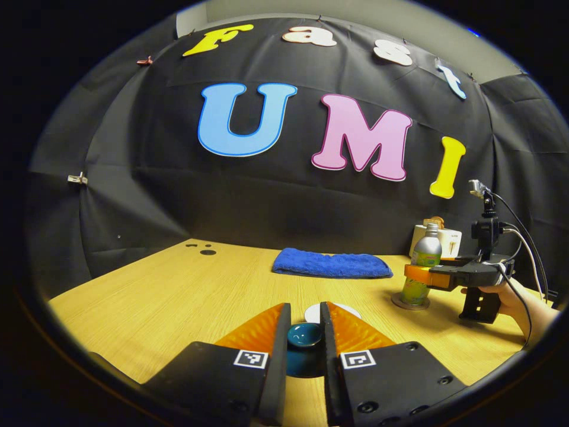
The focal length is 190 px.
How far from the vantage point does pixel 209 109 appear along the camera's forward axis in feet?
1.821

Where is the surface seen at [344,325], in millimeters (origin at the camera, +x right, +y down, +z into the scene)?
(34, 78, 94)

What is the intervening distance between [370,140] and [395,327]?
25.96 inches

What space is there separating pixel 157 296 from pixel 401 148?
89.7 cm

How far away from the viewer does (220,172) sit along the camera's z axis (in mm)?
640

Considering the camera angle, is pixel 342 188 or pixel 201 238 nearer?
pixel 342 188

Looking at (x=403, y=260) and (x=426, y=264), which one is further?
(x=403, y=260)

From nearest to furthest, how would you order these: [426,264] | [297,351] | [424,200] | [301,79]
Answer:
1. [297,351]
2. [426,264]
3. [301,79]
4. [424,200]

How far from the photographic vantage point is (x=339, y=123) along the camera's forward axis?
1.949 feet

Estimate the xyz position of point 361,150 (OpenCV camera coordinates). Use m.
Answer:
(0.270, -0.259, 0.617)

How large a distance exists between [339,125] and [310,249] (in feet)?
1.756

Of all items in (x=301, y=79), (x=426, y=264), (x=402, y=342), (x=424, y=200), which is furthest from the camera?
(x=424, y=200)

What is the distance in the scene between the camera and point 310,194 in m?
0.667

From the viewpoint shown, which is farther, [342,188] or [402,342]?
[342,188]

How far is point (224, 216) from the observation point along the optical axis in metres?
0.693

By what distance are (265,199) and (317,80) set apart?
1.845 ft

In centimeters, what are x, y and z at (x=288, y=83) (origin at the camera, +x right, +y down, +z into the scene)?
(-0.7, -54.3, 55.7)

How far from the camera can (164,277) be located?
36.4 centimetres

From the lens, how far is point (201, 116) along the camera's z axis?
0.559m

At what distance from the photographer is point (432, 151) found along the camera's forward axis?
599 mm

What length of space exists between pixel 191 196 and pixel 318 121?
552 mm

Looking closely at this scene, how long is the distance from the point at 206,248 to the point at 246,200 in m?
0.258

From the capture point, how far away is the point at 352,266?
21.01 inches
